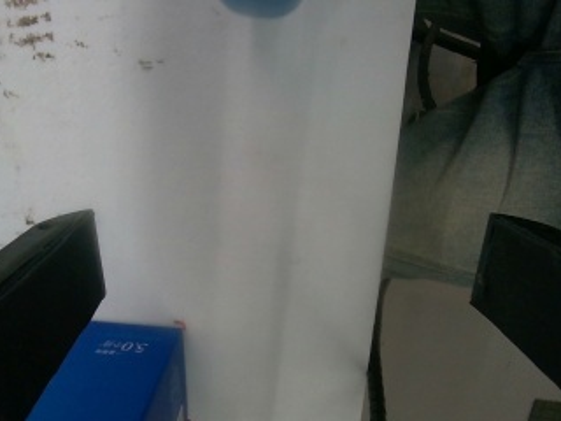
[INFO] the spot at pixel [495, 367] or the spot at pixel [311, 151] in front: the spot at pixel [311, 151]
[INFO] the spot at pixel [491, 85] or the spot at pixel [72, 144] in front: the spot at pixel [72, 144]
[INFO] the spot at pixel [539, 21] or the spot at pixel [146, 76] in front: the spot at pixel [146, 76]
